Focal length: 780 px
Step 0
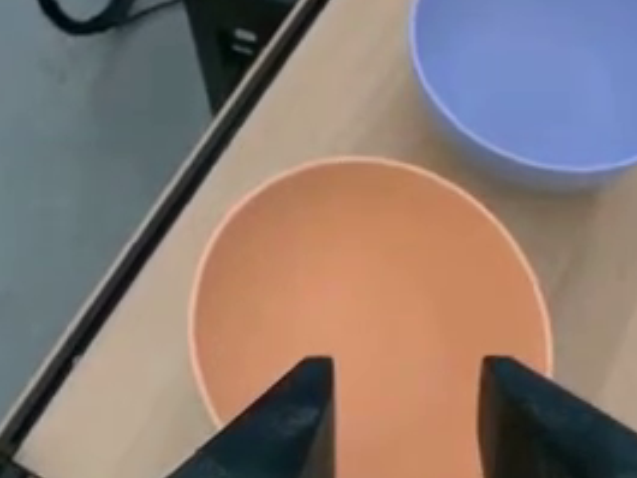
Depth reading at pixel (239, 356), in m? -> approx. 0.313 meters
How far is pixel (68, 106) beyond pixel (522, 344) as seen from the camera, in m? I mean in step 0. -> approx. 1.127 meters
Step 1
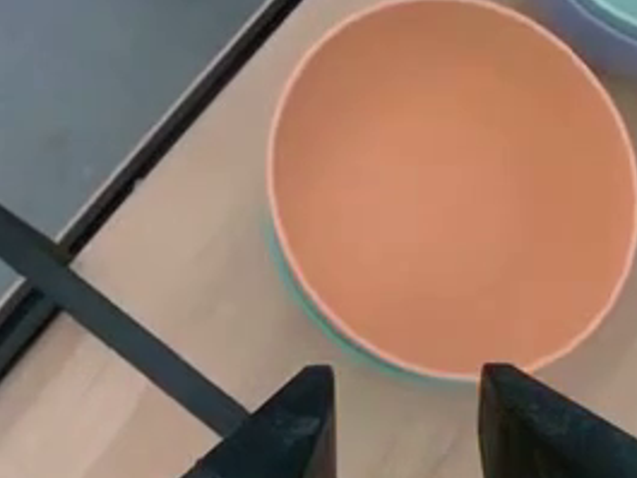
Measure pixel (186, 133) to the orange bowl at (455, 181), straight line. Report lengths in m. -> approx. 0.140 meters
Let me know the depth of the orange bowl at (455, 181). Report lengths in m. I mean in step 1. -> approx. 0.346 meters
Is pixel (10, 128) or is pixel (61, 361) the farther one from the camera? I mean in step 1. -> pixel (10, 128)
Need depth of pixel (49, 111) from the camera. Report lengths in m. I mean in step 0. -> approx. 1.447 meters
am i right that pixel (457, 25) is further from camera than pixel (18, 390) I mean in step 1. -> no
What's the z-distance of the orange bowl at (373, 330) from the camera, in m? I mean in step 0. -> approx. 0.361 meters
